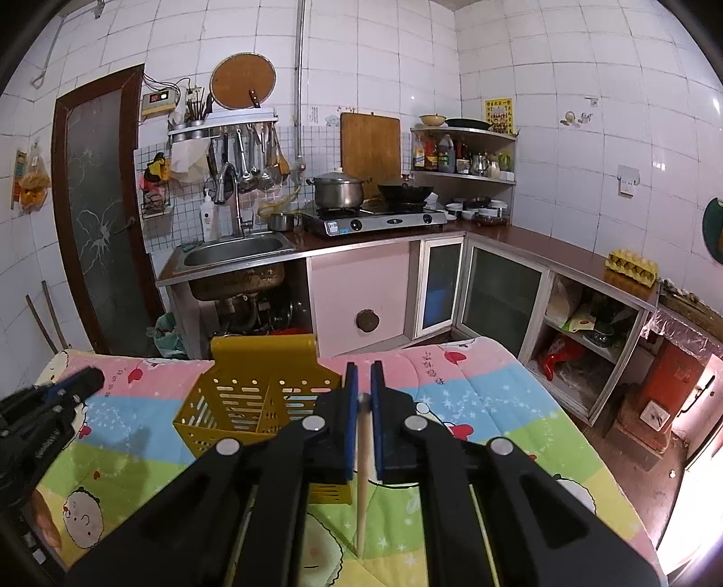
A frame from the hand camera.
Prompt: Is the pot at pixel <335, 188> more than 50 cm wide, edge to edge? (yes/no)
Response: no

Prompt: Which is at less depth: the yellow perforated utensil holder at pixel <262, 384> or the pot at pixel <335, 188>?
Response: yellow perforated utensil holder

